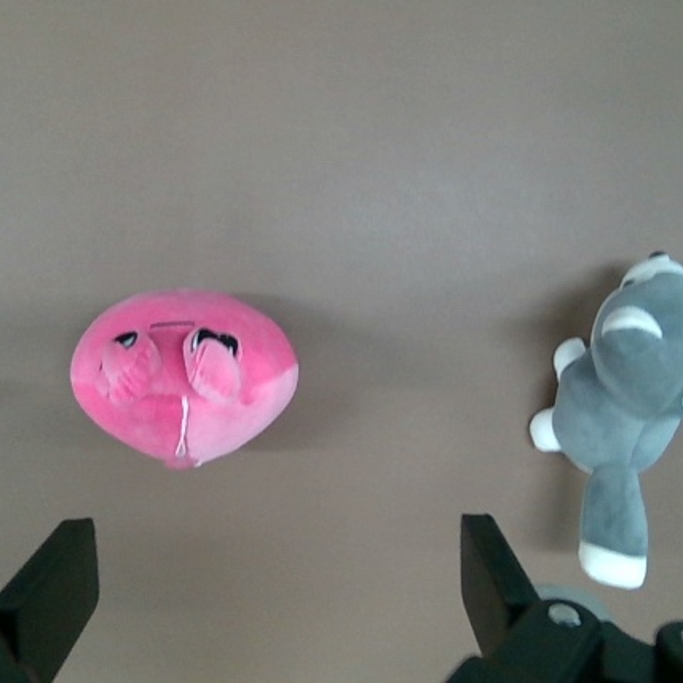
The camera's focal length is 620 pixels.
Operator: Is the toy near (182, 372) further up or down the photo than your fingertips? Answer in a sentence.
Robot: In the photo, the toy near (182, 372) appears further up.
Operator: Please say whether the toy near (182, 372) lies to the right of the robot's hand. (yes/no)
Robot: No
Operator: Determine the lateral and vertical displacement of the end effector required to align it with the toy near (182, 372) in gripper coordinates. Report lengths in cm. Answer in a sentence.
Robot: Go 8.8 cm to the left and 2.6 cm down.
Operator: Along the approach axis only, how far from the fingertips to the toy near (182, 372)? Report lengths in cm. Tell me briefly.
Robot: 29.1 cm in the pointing direction.
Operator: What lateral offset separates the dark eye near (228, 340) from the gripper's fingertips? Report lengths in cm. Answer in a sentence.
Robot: It comes to 5.2 cm to the left.
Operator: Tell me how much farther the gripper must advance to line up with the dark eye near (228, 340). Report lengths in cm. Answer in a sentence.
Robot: The dark eye near (228, 340) is 28.6 cm ahead.
